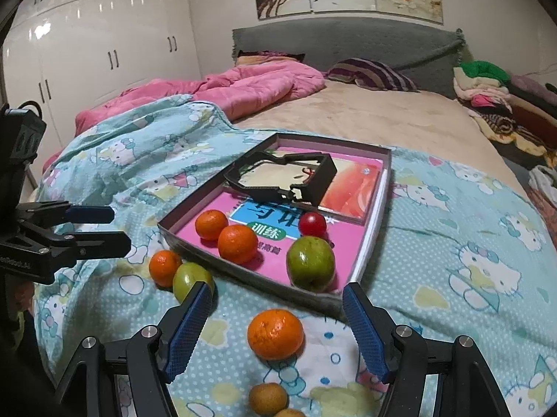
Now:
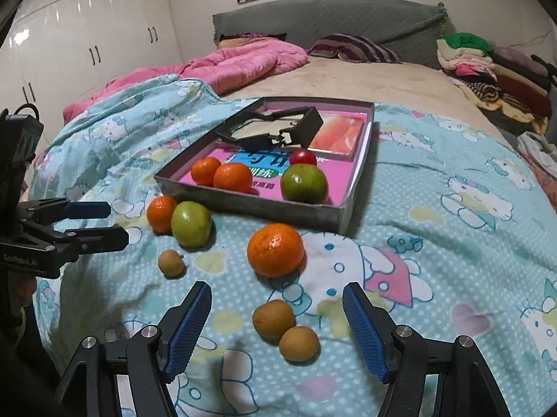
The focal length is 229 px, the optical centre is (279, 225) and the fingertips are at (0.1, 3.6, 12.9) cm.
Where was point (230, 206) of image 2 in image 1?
[233, 274]
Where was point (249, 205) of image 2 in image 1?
[253, 280]
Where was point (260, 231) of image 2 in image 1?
[262, 316]
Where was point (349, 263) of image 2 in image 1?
[345, 355]
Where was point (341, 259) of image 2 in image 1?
[338, 349]
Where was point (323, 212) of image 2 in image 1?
[327, 301]
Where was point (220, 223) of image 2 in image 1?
[223, 289]
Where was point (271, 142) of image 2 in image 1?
[281, 197]
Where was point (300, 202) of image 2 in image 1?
[304, 289]
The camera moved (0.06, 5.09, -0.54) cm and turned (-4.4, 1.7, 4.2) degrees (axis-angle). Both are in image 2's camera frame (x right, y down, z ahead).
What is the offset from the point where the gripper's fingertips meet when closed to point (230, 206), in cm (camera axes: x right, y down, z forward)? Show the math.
Same point in image 1: (233, 274)
Lens distortion: small
With the camera's turn undone = (233, 274) rotated by (4.4, -1.7, -4.2) degrees = (230, 260)
Parallax in y = 260 - 206 = 54 px
Pixels from centre = 260 - 225 = 35 px
Depth = (focal length * move down - pixels from centre * move ahead) / parallax = (229 * 5.09 - 35 * (-0.54)) / 54 = (1165.61 - (-18.9)) / 54 = 1184.51 / 54 = 21.9 cm
Right of the camera = (x - centre x) * depth / focal length = (230 - 279) * 21.9 / 229 = -4.7 cm
Down from the camera = (y - centre y) * depth / focal length = (206 - 225) * 21.9 / 229 = -1.8 cm
Offset = (right, down, depth) - fingertips = (-4.7, -1.8, 21.9) - (0.1, 3.6, 12.9) = (-4.8, -5.4, 9.0) cm
Would closing now pinch that exact spot? no
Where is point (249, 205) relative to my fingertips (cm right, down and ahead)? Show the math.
Same point in image 1: (253, 280)
Lens distortion: small
With the camera's turn undone = (253, 280) rotated by (4.4, -1.7, -4.2) degrees = (250, 264)
Parallax in y = 264 - 205 = 59 px
Pixels from centre = 264 - 225 = 39 px
Depth = (focal length * move down - pixels from centre * move ahead) / parallax = (229 * 5.09 - 39 * (-0.54)) / 59 = (1165.61 - (-21.06)) / 59 = 1186.67 / 59 = 20.1 cm
Right of the camera = (x - centre x) * depth / focal length = (249 - 279) * 20.1 / 229 = -2.6 cm
Down from the camera = (y - centre y) * depth / focal length = (205 - 225) * 20.1 / 229 = -1.8 cm
Offset = (right, down, depth) - fingertips = (-2.6, -1.8, 20.1) - (0.1, 3.6, 12.9) = (-2.7, -5.4, 7.2) cm
Would closing now pinch that exact spot? no
